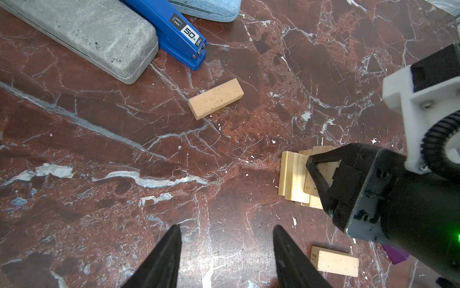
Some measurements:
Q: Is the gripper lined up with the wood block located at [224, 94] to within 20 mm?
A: no
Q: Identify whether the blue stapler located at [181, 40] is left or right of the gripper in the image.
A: left
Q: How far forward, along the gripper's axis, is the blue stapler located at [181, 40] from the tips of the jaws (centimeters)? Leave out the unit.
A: 16.5
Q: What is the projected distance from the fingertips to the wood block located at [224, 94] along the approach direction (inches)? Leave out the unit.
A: 6.5
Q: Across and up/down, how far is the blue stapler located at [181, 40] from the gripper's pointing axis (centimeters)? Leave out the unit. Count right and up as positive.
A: (-5.5, 10.4)
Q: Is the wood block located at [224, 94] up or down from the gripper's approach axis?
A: up
